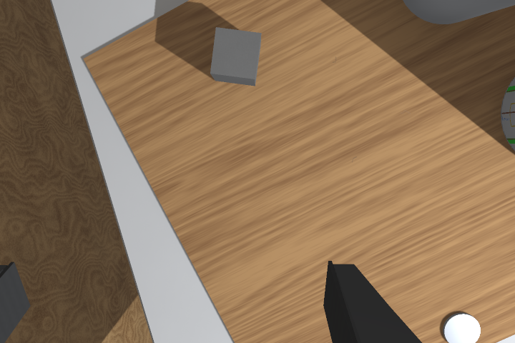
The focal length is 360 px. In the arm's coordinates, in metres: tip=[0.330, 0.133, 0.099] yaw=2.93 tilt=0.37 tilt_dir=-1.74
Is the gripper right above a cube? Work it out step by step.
Cube: at (235, 56)
Going straight down, the gripper lands at: (229, 186)
Offset right in the picture ≈ 0.006 m
Offset up in the picture ≈ 0.081 m
Picture right, in the arm's axes = (cos(yaw), sin(yaw)) = (cos(2.93), sin(2.93)) = (-0.978, 0.210)
Picture up, in the arm's axes = (-sin(yaw), cos(yaw)) = (-0.210, -0.978)
Move = offset right * picture right + offset up * picture up = 0.006 * (-0.978, 0.210) + 0.081 * (-0.210, -0.978) = (-0.023, -0.078) m
Target = tip + move = (0.330, 0.133) + (-0.023, -0.078) = (0.307, 0.055) m
Distance to move = sqrt((-0.023)^2 + (-0.078)^2) = 0.081 m
Lined up (within 0.02 m)? 0.081 >= 0.02, so no
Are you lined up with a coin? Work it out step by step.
Coin: at (461, 329)
Going straight down, the gripper lands at: (229, 186)
Offset right in the picture ≈ 0.160 m
Offset up in the picture ≈ -0.100 m
Picture right, in the arm's axes = (cos(yaw), sin(yaw)) = (cos(2.93), sin(2.93)) = (-0.978, 0.210)
Picture up, in the arm's axes = (-sin(yaw), cos(yaw)) = (-0.210, -0.978)
Move = offset right * picture right + offset up * picture up = 0.160 * (-0.978, 0.210) + (-0.100) * (-0.210, -0.978) = (-0.135, 0.131) m
Target = tip + move = (0.330, 0.133) + (-0.135, 0.131) = (0.195, 0.264) m
Distance to move = sqrt((-0.135)^2 + 0.131^2) = 0.188 m
Lined up (within 0.02 m)? 0.188 >= 0.02, so no
